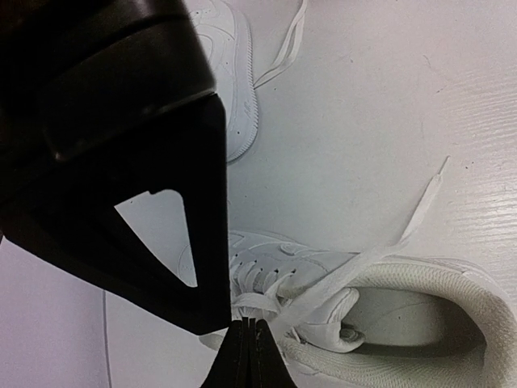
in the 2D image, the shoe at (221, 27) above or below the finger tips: above
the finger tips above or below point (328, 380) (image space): above
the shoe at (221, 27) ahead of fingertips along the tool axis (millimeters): 282
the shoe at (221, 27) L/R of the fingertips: left
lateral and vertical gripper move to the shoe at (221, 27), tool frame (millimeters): 37 to the left / 137 up
